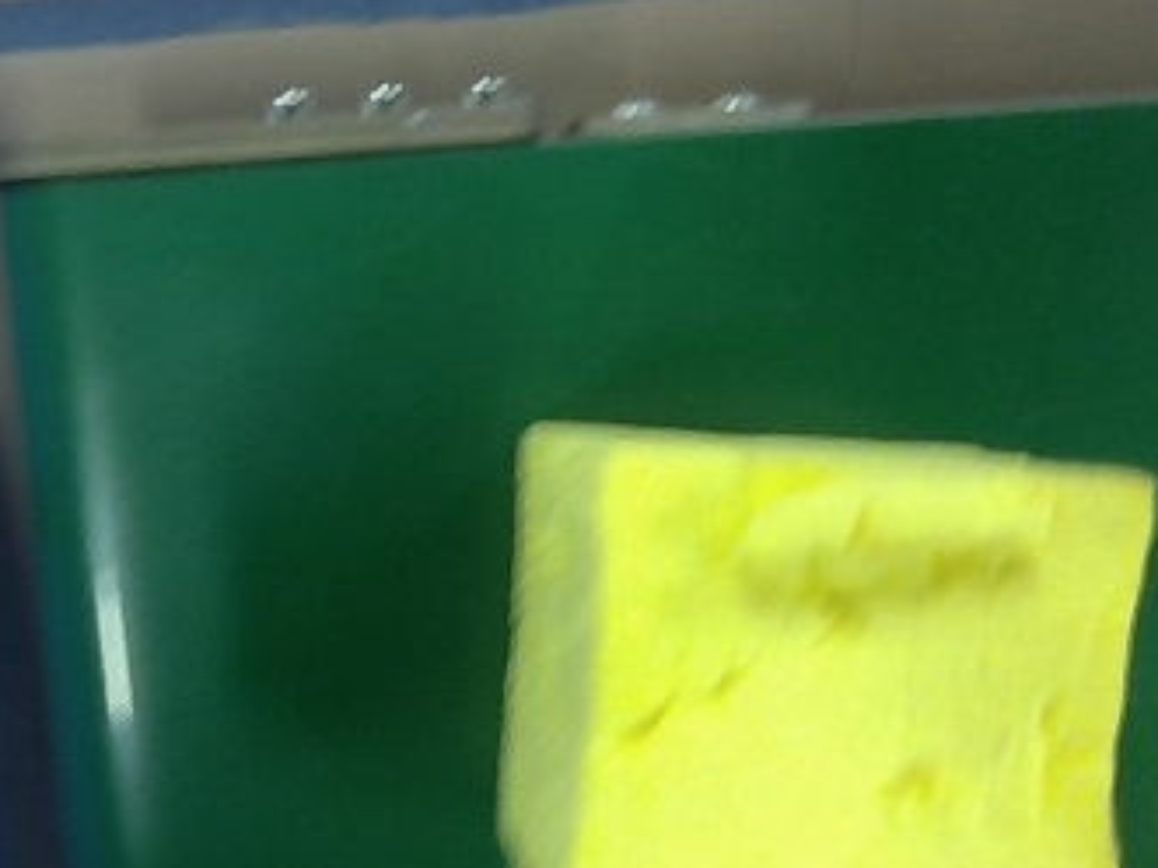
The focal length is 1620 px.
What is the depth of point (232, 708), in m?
0.238
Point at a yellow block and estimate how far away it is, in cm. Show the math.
Location: (813, 670)
Endpoints: (508, 700), (1116, 734)
Size in pixels = sqrt((1116 - 508)^2 + (734 - 700)^2) = 609 px
Physical size: about 7.9 cm
Distance from the camera = focal length * physical size / size in pixels = 1620 * 7.9 / 609 = 21.0 cm
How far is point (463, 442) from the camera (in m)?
0.234
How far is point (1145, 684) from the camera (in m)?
0.236
